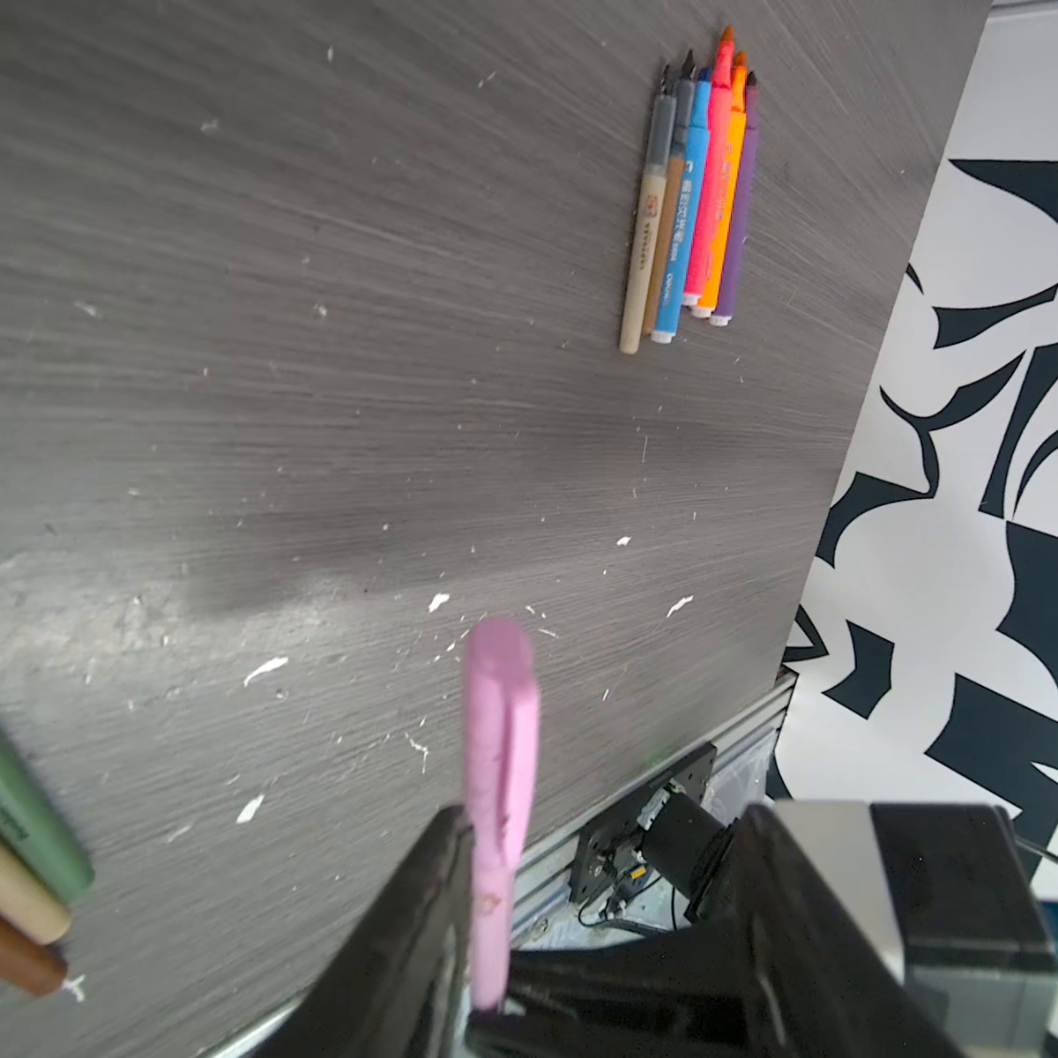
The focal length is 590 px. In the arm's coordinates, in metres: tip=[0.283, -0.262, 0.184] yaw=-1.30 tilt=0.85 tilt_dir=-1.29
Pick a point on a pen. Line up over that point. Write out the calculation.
Pen: pixel (500, 778)
Going straight down, the gripper lands at: (495, 757)
Gap right in the picture ~ 0.001 m
Gap up in the picture ~ -0.007 m
Picture right, in the arm's axes = (cos(yaw), sin(yaw)) = (cos(-1.30), sin(-1.30)) = (0.267, -0.964)
Picture up, in the arm's axes = (-sin(yaw), cos(yaw)) = (0.964, 0.267)
Move = gap right * picture right + gap up * picture up = 0.001 * (0.267, -0.964) + (-0.007) * (0.964, 0.267) = (-0.006, -0.003) m
Goal = tip + move = (0.283, -0.262) + (-0.006, -0.003) = (0.277, -0.265) m
Distance to move = sqrt((-0.006)**2 + (-0.003)**2) = 0.007 m
Already lined up (within 0.02 m)? 0.007 < 0.02, so yes
